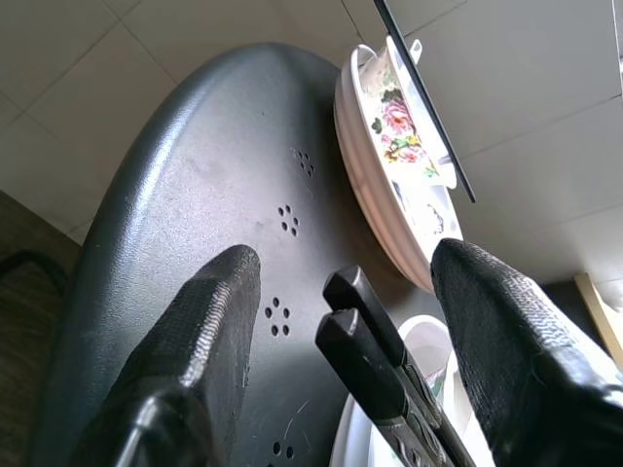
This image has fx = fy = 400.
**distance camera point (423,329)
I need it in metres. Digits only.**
0.218

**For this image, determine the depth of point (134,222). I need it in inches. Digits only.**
5.1

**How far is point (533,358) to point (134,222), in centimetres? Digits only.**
11.8

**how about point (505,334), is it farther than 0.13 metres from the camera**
no

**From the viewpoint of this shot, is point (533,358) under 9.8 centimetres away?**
yes

